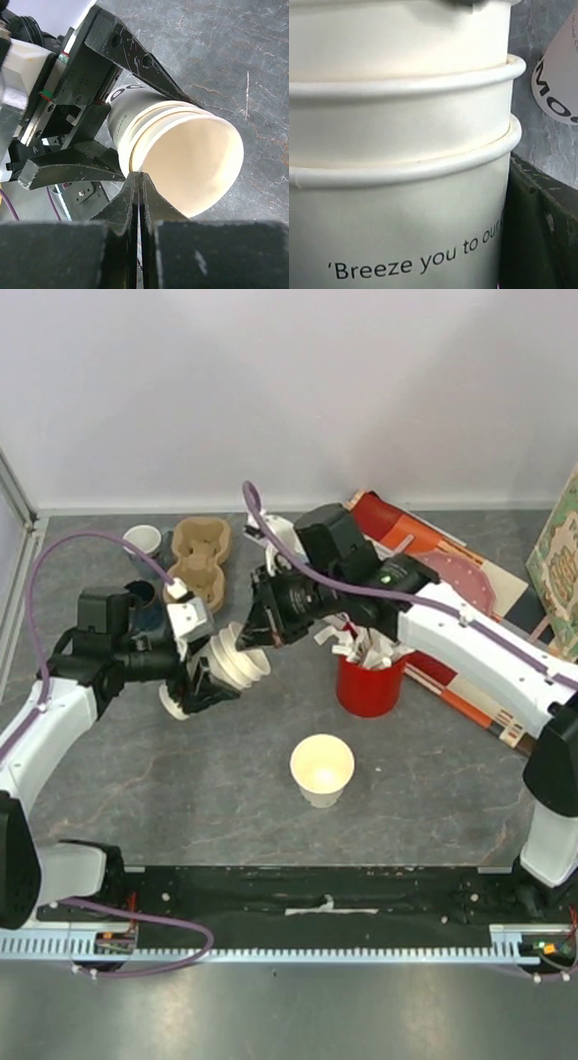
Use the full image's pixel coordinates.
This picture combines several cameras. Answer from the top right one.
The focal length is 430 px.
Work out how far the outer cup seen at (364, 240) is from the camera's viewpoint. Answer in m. 0.084m
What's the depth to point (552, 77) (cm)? 29.4cm
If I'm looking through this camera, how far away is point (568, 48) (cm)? 26.1cm
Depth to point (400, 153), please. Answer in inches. 3.2in
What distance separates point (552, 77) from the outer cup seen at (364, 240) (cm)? 23.8cm
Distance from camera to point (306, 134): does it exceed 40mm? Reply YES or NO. YES
